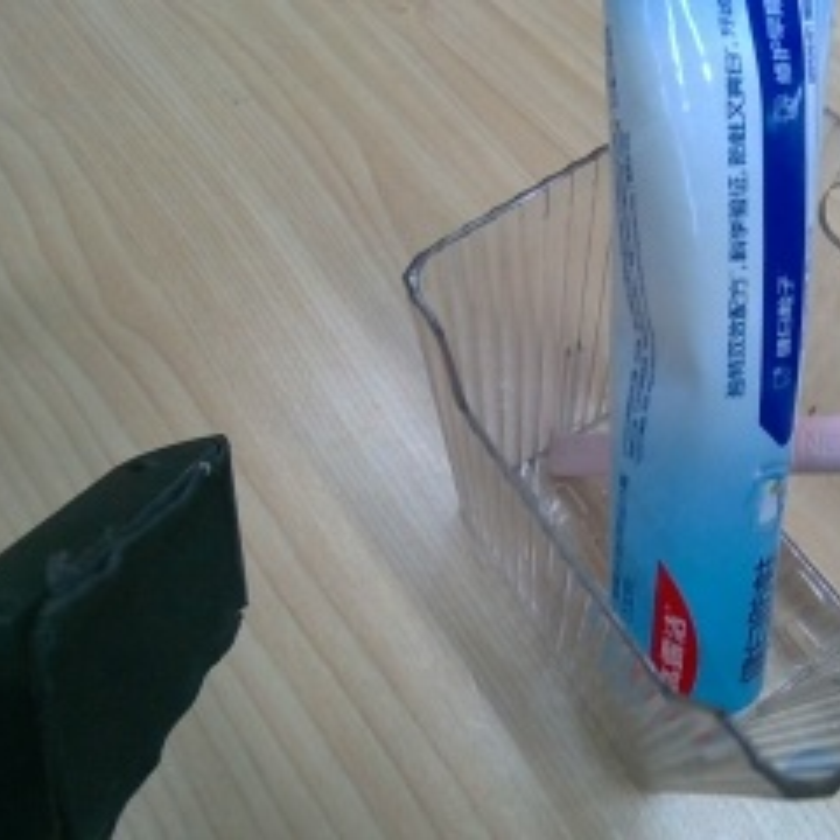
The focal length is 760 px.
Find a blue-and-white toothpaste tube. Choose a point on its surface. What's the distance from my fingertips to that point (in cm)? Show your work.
Where the fingertips would meet: at (586, 477), depth ≈ 11.2 cm
Blue-and-white toothpaste tube: at (715, 61), depth ≈ 12.4 cm
Ahead = object depth − fingertip depth = 12.4 − 11.2 = 1.2 cm
Right of the fingertips ≈ 2.2 cm
Down from the fingertips ≈ -6.8 cm
Distance = √(ahead² + right² + down²) = √(1.2² + 2.2² + (-6.8)²) = 7.2 cm
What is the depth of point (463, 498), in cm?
20.7
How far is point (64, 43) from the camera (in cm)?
33.4
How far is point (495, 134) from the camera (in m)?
0.312
